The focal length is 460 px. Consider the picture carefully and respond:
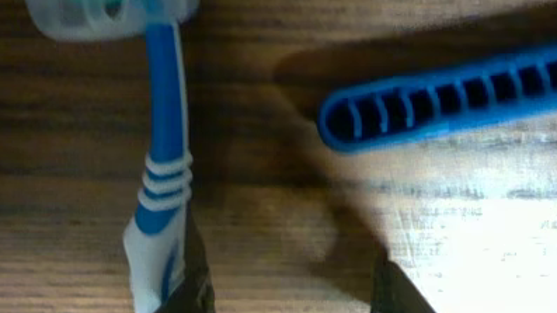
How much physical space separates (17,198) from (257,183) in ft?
0.165

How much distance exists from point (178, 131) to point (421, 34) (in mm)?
46

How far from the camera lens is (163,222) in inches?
3.24

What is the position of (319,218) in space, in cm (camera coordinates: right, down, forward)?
(0.8, 1.3, 9.4)

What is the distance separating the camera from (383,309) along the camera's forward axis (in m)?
0.082

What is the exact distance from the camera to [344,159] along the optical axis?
89 mm

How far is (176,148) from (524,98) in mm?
60

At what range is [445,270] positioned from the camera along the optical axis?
98 millimetres

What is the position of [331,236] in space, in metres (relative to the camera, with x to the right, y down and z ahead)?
(0.011, 0.016, 0.096)

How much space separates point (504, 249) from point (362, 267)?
2.9 centimetres

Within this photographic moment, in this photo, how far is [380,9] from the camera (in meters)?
0.079

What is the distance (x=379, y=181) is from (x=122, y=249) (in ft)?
0.183

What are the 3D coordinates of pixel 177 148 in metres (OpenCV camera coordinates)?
(-0.017, -0.002, 0.079)

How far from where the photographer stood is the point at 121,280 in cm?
10.1

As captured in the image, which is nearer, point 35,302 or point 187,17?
point 187,17

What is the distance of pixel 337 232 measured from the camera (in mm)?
95

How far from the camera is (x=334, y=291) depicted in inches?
3.97

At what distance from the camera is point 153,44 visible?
2.94 inches

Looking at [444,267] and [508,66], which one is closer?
[508,66]

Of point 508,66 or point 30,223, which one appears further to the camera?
point 30,223

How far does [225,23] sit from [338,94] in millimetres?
24
